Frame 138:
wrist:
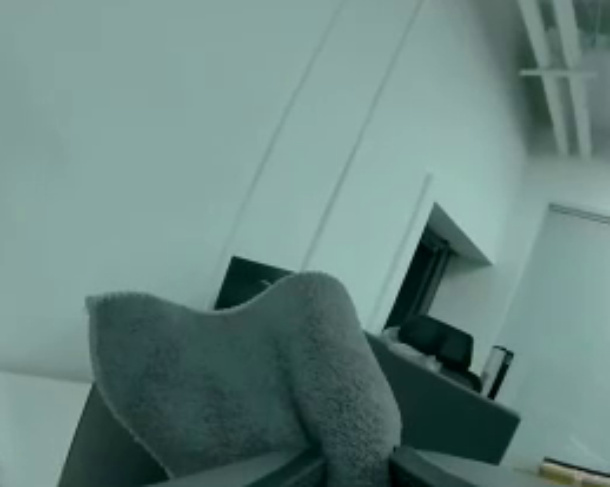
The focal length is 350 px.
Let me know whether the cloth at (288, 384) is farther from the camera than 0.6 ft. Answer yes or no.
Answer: no
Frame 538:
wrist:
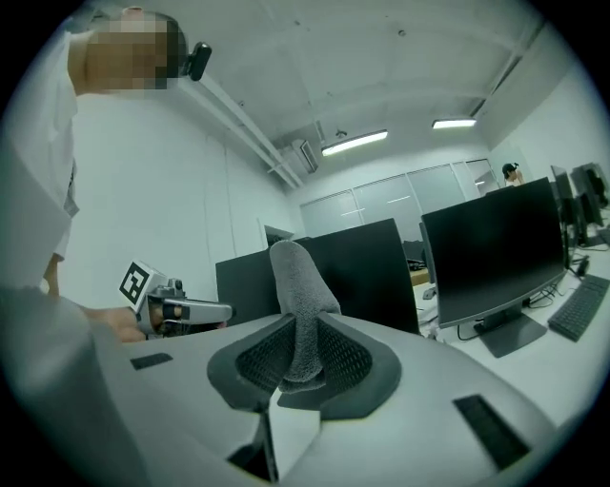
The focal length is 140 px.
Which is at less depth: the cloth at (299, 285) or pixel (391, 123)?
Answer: I'd say the cloth at (299, 285).
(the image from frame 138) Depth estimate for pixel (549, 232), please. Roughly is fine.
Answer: The camera is 7 ft from pixel (549, 232).
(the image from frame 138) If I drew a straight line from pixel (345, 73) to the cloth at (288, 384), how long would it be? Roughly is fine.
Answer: 4 ft
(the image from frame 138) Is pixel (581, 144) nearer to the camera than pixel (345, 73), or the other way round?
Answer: Should be pixel (345, 73).
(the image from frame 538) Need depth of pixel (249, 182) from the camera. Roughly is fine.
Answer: About 6 ft from the camera.
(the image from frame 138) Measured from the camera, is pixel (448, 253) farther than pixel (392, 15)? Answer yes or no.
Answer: yes
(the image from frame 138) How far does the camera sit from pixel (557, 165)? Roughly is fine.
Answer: 8 ft.
